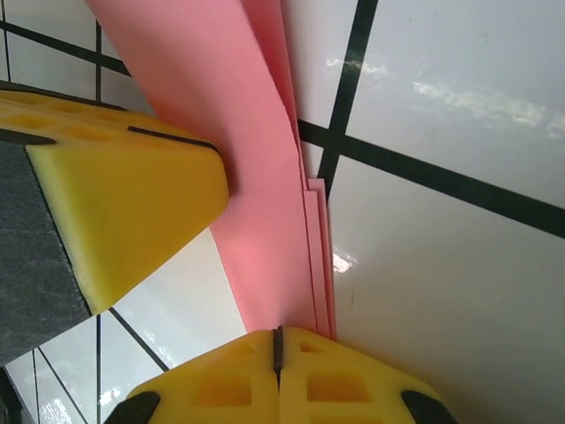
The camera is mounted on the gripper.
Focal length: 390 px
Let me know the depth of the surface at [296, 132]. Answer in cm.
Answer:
8.0 cm.
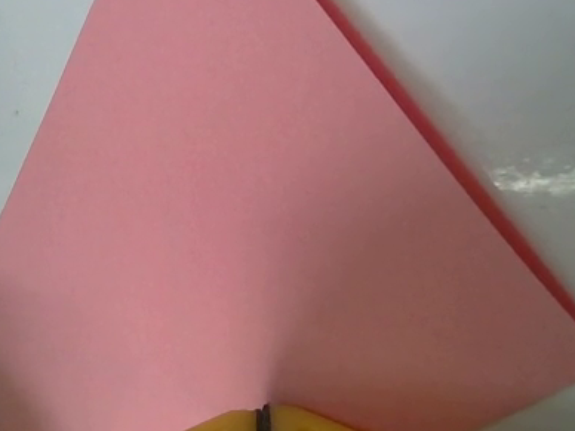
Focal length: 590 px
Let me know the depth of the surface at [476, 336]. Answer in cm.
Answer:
7.0 cm.
